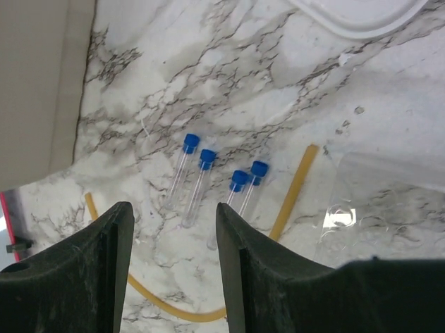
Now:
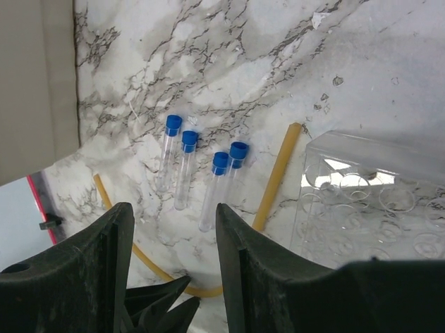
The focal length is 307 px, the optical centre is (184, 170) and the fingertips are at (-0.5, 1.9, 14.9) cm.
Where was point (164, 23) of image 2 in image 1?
[192, 49]
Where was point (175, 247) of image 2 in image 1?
[173, 268]
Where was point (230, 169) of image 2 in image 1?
[250, 186]
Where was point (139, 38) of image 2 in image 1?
[162, 60]
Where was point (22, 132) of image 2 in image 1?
[24, 139]
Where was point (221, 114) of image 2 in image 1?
[243, 135]
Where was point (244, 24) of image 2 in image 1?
[274, 56]
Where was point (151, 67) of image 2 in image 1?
[172, 88]
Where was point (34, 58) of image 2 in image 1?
[51, 66]
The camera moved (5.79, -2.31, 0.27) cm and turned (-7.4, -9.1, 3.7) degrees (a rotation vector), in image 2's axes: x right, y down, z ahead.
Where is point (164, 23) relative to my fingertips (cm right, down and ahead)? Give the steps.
Same point in image 1: (192, 49)
Lens distortion: small
Corrected for the turn = (192, 49) rotated by (7.4, 9.1, -3.7) degrees = (234, -4)
Parallax in x = 234 - 164 = 70 px
Pixels from centre = 234 - 184 = 50 px
Depth = (focal length * move right - pixels from centre * move ahead) / parallax = (307 * 5.79 - 50 * 0.27) / 70 = (1777.53 - 13.5) / 70 = 1764.03 / 70 = 25.2 cm
Right of the camera = (x - centre x) * depth / focal length = (164 - 184) * 25.2 / 307 = -1.6 cm
Down from the camera = (y - centre y) * depth / focal length = (23 - 170) * 25.2 / 307 = -12.1 cm
From the fingertips = (right, down, depth) - fingertips = (-1.6, -12.1, 25.2) - (-0.5, 1.9, 14.9) = (-1.1, -14.0, 10.3) cm
Between the fingers? no
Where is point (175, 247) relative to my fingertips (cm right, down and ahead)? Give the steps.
Same point in image 1: (173, 268)
Lens distortion: small
Corrected for the turn = (173, 268) rotated by (7.4, 9.1, -3.7) degrees = (227, 225)
Parallax in x = 227 - 175 = 52 px
Pixels from centre = 227 - 184 = 43 px
Depth = (focal length * move right - pixels from centre * move ahead) / parallax = (307 * 5.79 - 43 * 0.27) / 52 = (1777.53 - 11.61) / 52 = 1765.92 / 52 = 34.0 cm
Right of the camera = (x - centre x) * depth / focal length = (175 - 184) * 34.0 / 307 = -1.0 cm
Down from the camera = (y - centre y) * depth / focal length = (247 - 170) * 34.0 / 307 = 8.5 cm
From the fingertips = (right, down, depth) - fingertips = (-1.0, 8.5, 34.0) - (-0.5, 1.9, 14.9) = (-0.5, 6.6, 19.1) cm
Between the fingers? no
